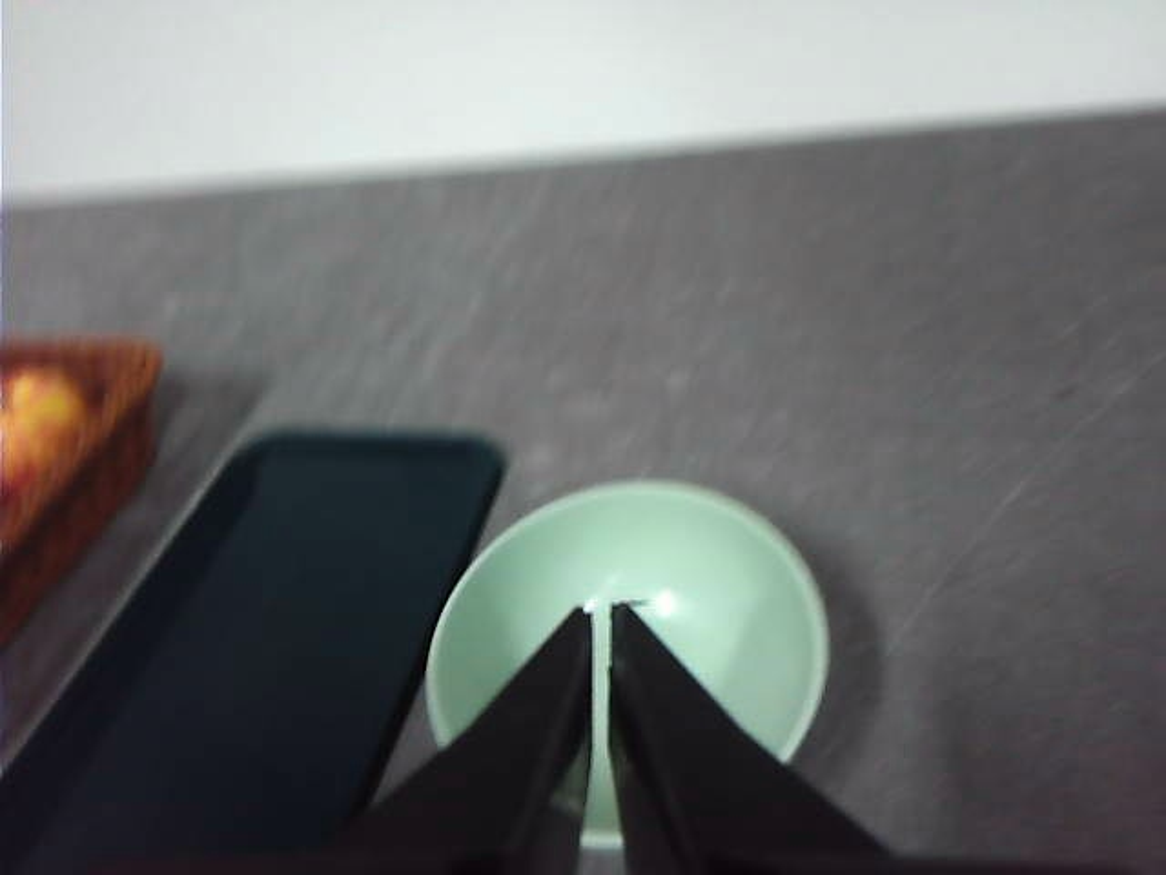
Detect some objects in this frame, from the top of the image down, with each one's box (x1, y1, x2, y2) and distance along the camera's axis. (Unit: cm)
- brown wicker basket: [0, 337, 162, 647]; 41.0 cm
- red yellow fruit: [0, 366, 86, 501]; 44.6 cm
- black tray: [0, 434, 503, 875]; 35.7 cm
- light green bowl: [426, 481, 829, 848]; 33.3 cm

